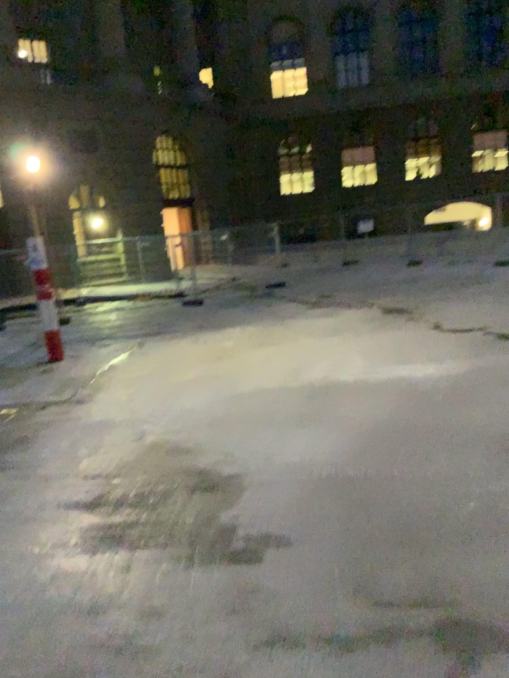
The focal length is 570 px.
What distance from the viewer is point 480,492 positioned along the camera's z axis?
3.34 metres

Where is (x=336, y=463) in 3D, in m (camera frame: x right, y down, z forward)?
(0.58, 0.92, 3.96)

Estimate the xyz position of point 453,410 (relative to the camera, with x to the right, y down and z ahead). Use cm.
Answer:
(169, 67, 477)

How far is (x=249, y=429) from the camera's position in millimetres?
4809

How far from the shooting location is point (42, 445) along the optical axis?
16.0 ft

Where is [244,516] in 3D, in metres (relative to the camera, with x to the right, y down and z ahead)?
(-0.06, 1.10, 3.35)

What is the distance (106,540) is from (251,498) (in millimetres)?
911

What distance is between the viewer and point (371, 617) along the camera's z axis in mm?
2371

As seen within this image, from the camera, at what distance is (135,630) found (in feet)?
8.02

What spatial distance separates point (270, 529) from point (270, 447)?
4.00 feet

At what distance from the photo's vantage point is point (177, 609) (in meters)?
2.56

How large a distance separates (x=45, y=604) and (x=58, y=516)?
0.94m

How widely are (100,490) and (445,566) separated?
7.61 ft

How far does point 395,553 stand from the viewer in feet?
9.23

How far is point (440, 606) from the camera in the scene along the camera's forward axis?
7.84 ft

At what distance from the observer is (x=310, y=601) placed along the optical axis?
8.25 ft
